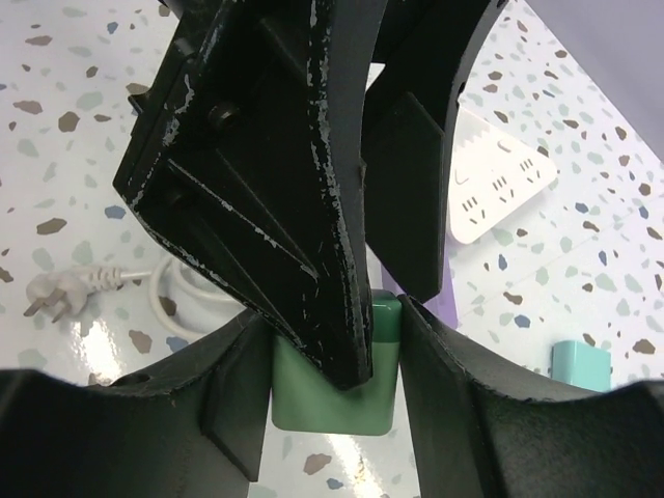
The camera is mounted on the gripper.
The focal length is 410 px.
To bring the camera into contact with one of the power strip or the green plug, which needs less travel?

the green plug

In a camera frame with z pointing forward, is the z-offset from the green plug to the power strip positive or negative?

positive

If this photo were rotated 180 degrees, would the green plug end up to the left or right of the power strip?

right

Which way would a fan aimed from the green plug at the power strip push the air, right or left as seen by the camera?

right

